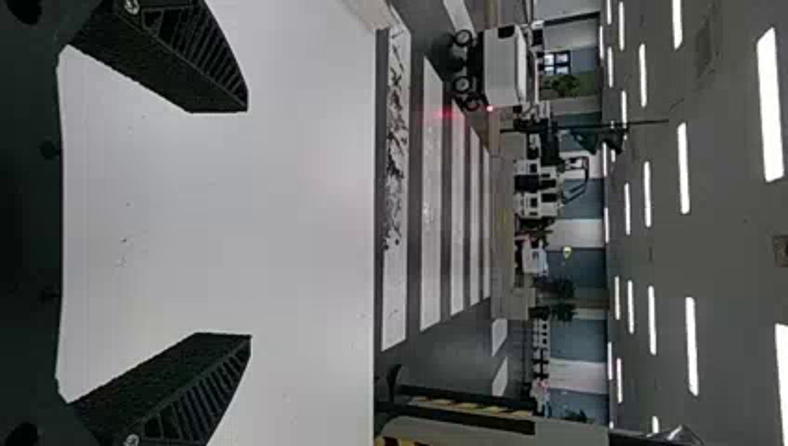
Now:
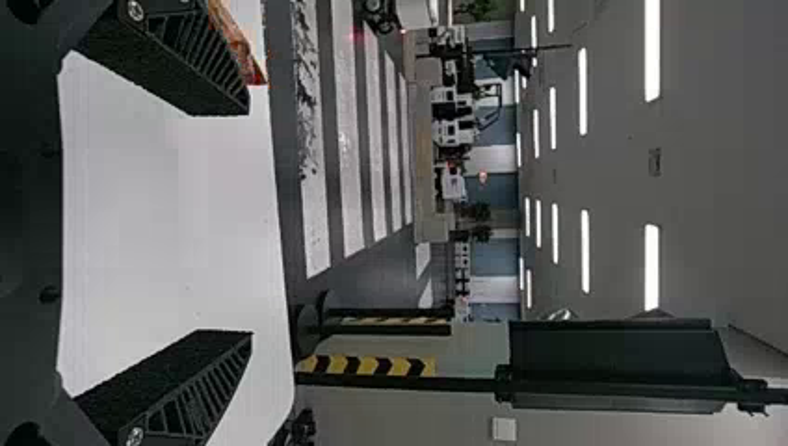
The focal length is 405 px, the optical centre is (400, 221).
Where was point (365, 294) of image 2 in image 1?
[438, 371]
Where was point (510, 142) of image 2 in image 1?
[596, 216]
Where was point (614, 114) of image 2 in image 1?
[723, 193]
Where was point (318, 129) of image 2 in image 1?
[404, 201]
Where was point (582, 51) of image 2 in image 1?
[682, 125]
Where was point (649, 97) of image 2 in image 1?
[770, 176]
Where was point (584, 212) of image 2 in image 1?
[689, 300]
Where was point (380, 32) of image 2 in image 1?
[467, 109]
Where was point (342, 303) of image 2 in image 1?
[413, 380]
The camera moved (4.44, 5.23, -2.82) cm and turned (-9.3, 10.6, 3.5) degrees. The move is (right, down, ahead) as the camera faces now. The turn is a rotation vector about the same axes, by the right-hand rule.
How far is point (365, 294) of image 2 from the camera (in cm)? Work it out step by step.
In image 1: (438, 371)
Lens distortion: small
Corrected for the turn = (438, 371) rotated by (9.3, -10.6, -3.5) degrees = (369, 299)
Parallax in y = 299 - 294 = 5 px, too small to triangulate
Depth by eye ≈ 379.8 cm
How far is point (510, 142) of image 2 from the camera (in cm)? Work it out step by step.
In image 1: (596, 216)
Lens distortion: small
Corrected for the turn = (596, 216) rotated by (9.3, -10.6, -3.5) degrees = (510, 143)
Parallax in y = 143 - 142 = 1 px, too small to triangulate
Depth by eye ≈ 1308.7 cm
